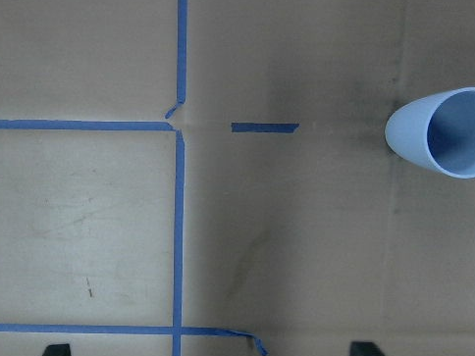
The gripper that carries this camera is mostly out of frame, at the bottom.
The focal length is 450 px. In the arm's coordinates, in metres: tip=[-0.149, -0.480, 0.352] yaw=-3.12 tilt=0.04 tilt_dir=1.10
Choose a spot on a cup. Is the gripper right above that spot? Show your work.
Cup: at (441, 132)
Going straight down, the gripper lands at: (194, 191)
Error right in the image: about 0.261 m
Error up in the image: about 0.063 m
Image right, in the arm's axes = (cos(yaw), sin(yaw)) = (cos(-3.12), sin(-3.12)) = (-1.000, -0.022)
Image up, in the arm's axes = (-sin(yaw), cos(yaw)) = (0.022, -1.000)
Move = error right * image right + error up * image up = 0.261 * (-1.000, -0.022) + 0.063 * (0.022, -1.000) = (-0.260, -0.069) m
New position = tip + move = (-0.149, -0.480) + (-0.260, -0.069) = (-0.409, -0.549) m
Length of the move = sqrt((-0.260)^2 + (-0.069)^2) = 0.269 m
Lined up (within 0.02 m)? 0.269 >= 0.02, so no
